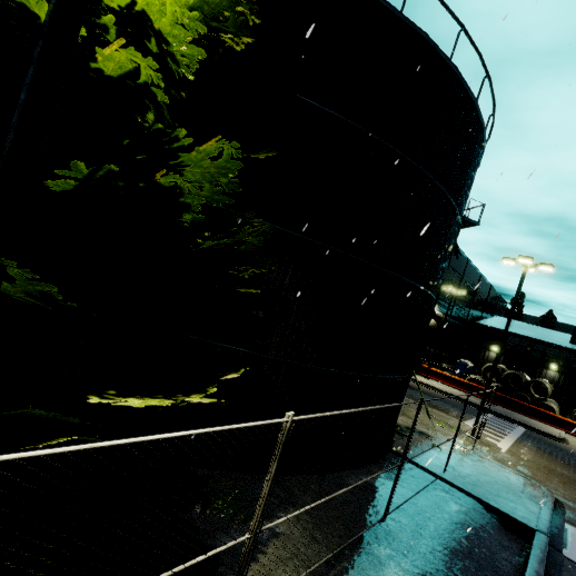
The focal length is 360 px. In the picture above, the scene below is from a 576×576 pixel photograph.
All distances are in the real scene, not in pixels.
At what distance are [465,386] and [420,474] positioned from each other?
87.1 ft

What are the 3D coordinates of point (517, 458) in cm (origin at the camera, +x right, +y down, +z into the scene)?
(1200, 892, 1761)

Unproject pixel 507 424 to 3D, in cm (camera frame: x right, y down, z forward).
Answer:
(1692, 1050, 2607)

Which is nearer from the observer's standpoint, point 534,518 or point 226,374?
point 226,374

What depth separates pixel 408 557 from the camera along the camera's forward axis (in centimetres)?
733

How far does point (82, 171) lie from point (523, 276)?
21186 millimetres

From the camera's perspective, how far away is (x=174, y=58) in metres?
3.86

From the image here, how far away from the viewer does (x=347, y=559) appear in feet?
22.2

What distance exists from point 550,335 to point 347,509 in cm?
4661

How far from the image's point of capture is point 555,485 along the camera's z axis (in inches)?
597

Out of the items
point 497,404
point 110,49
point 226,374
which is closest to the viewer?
point 110,49

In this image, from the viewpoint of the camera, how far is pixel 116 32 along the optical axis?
136 inches

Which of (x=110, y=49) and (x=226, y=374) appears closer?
(x=110, y=49)

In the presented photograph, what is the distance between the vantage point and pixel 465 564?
790 centimetres

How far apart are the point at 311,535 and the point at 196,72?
8782 millimetres

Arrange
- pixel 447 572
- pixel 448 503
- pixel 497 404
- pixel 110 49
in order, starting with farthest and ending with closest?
pixel 497 404, pixel 448 503, pixel 447 572, pixel 110 49

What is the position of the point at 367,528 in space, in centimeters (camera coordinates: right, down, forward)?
(181, 542, 775)

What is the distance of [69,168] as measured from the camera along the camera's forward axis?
4099 mm

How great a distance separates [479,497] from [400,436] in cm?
445

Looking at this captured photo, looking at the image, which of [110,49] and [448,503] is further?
[448,503]

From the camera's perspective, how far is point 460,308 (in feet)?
153

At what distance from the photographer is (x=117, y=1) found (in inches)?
140

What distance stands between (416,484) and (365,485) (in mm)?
2218
